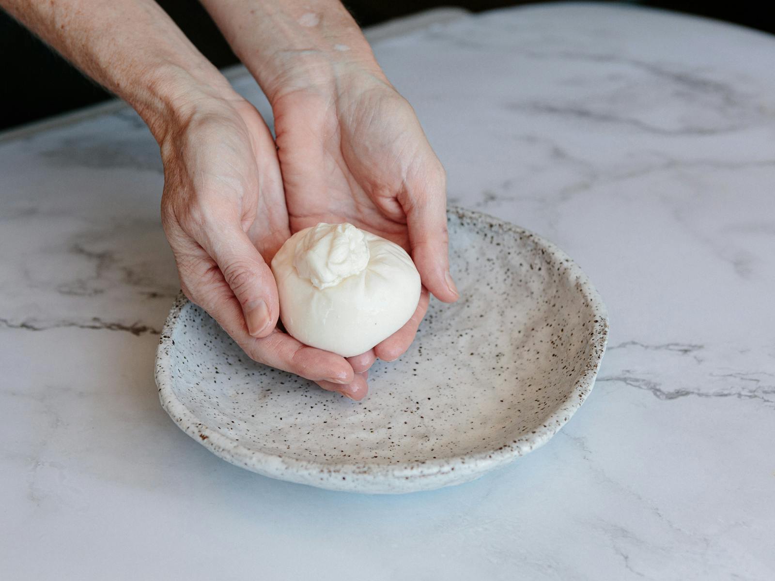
The white cheese ball is how far from the camera? I need it in inches.
23.6 in

The speckled ceramic bowl seen at (419, 395) is how far from the camera? I need it in inches.
23.8 in

The spot at (352, 207) is how far from the camera? I need it in inches.
28.4 in

The spot at (628, 125) is how far from the camera? I need it in inches.
34.7 in

The spot at (699, 468) is how far from the camera? I need it in inches.
22.2 in

The spot at (680, 160) is how far from the camera? I need it in inches.
32.7 in

how far apart the speckled ceramic bowl seen at (419, 395) and the white cheese ball seen at (343, 287)
I need it in inches.
2.8 in

